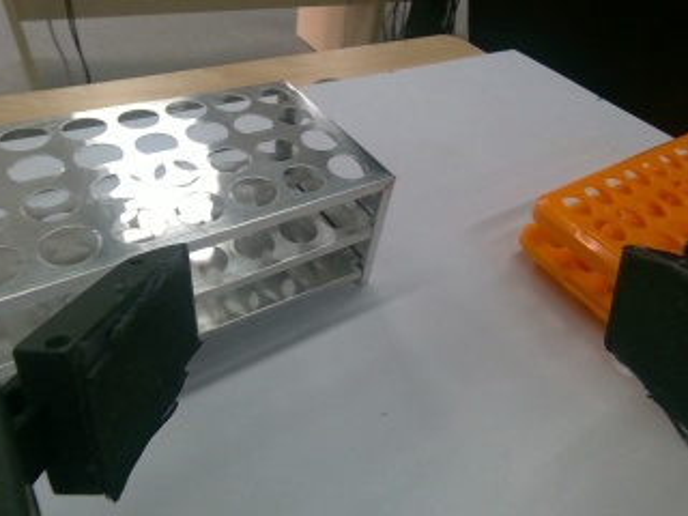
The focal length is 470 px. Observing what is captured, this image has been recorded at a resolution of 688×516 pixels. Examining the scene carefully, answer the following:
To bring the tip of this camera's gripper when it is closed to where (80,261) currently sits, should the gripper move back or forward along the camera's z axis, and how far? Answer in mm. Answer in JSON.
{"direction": "forward", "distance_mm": 46}

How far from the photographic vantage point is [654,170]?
0.306 meters

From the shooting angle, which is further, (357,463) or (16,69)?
(16,69)

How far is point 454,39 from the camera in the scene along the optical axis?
613 mm

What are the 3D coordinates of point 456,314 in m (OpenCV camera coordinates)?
(0.063, 0.032, 0.258)

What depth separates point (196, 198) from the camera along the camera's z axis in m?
0.185

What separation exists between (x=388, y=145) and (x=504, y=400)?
0.728 ft

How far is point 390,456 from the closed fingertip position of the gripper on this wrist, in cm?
11.9

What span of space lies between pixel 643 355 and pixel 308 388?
15.3 centimetres

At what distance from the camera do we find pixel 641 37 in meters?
0.945

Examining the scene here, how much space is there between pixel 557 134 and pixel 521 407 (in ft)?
0.970

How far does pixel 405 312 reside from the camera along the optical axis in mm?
254

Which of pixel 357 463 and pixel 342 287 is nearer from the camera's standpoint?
pixel 357 463

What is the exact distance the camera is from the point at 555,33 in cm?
113.0

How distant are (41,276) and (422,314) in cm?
17.6

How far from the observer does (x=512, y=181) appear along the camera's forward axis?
0.358 m

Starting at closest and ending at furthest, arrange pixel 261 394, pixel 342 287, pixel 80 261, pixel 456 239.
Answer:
1. pixel 80 261
2. pixel 261 394
3. pixel 342 287
4. pixel 456 239

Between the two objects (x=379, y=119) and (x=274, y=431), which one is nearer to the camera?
(x=274, y=431)

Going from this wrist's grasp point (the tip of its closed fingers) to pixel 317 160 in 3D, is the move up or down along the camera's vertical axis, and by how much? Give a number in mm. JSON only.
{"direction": "up", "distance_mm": 47}

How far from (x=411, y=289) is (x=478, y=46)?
4.443 ft

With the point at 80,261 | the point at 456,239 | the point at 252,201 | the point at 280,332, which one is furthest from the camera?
the point at 456,239

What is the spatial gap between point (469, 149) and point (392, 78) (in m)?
0.129

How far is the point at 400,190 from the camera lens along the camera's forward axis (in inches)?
13.04

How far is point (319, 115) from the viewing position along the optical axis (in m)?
0.241

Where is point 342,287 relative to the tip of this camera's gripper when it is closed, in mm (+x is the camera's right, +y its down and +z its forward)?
(-12, 14, 149)

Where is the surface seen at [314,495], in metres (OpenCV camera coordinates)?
(-0.011, 0.093, 0.183)

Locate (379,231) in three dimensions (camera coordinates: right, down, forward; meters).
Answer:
(0.018, -0.014, 0.236)
